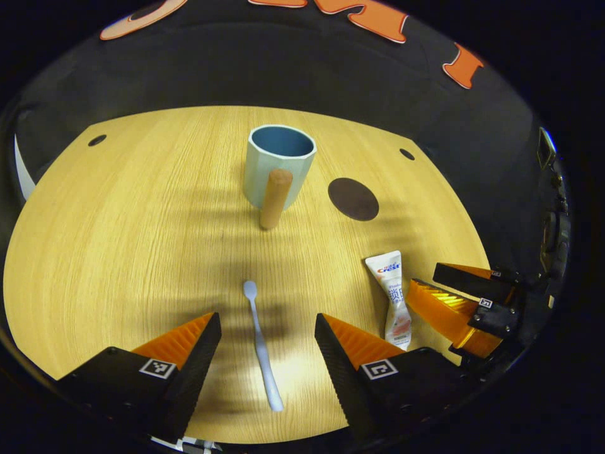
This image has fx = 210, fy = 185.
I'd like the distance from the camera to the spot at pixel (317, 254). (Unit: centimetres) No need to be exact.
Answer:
24 centimetres.
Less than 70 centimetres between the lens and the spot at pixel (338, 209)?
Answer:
Yes.
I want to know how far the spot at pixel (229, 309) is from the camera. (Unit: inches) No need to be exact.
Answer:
7 inches.
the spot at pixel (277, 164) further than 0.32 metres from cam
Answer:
No.
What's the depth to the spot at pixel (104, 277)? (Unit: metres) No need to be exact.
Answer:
0.14 metres.
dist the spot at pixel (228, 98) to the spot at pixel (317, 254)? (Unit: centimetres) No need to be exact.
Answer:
51 centimetres.
